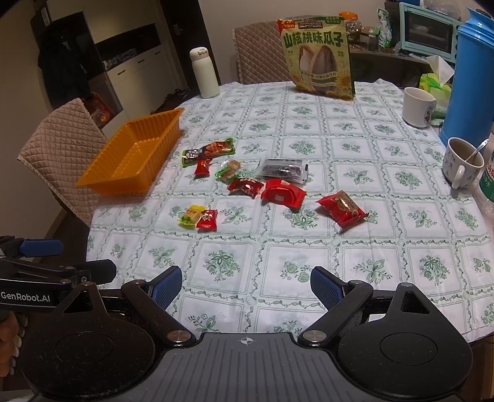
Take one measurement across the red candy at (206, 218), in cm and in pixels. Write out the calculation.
Actual size ≈ 3.0 cm
Endpoints: (206, 229), (207, 210)
Size in pixels = √((207 - 206)² + (229 - 210)²) = 19 px
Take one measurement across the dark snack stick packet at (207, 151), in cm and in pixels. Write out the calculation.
Actual size ≈ 11.5 cm
Endpoints: (181, 159), (233, 145)
Size in pixels = √((233 - 181)² + (159 - 145)²) = 54 px
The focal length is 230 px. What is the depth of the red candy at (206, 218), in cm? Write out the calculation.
Depth = focal length × actual size / size in pixels = 230 × 3.0 / 19 = 36.3 cm
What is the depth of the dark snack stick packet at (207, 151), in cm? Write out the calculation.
Depth = focal length × actual size / size in pixels = 230 × 11.5 / 54 = 49.0 cm
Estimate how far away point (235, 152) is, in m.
0.469
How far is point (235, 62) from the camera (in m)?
1.358
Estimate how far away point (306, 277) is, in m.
0.275
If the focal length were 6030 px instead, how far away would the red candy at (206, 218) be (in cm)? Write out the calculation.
Depth = focal length × actual size / size in pixels = 6030 × 3.0 / 19 = 952.1 cm
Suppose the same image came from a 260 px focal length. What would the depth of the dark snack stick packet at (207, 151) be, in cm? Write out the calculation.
Depth = focal length × actual size / size in pixels = 260 × 11.5 / 54 = 55.4 cm
